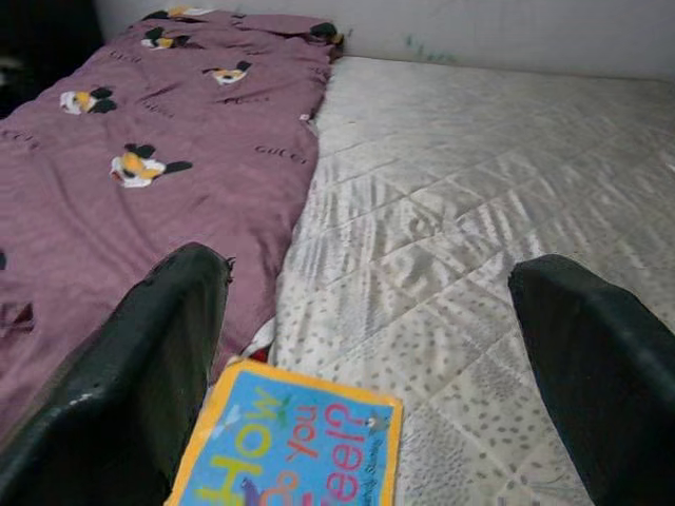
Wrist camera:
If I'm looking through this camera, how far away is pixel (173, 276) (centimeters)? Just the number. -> 7.8
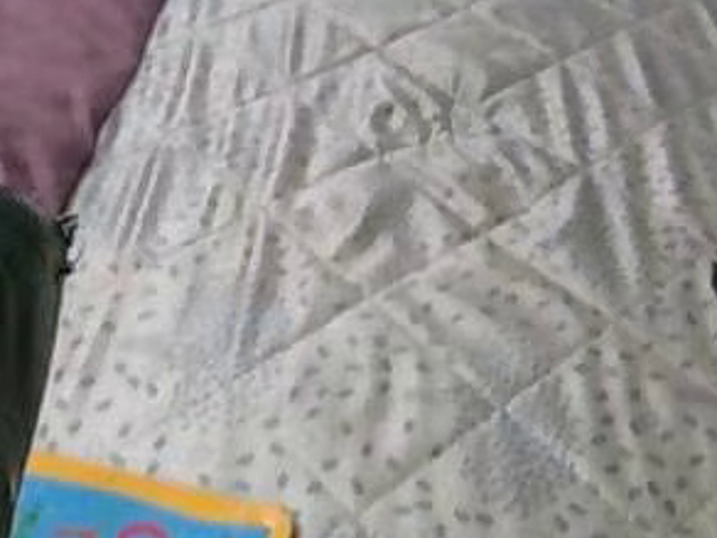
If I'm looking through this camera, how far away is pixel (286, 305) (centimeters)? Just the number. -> 56.1
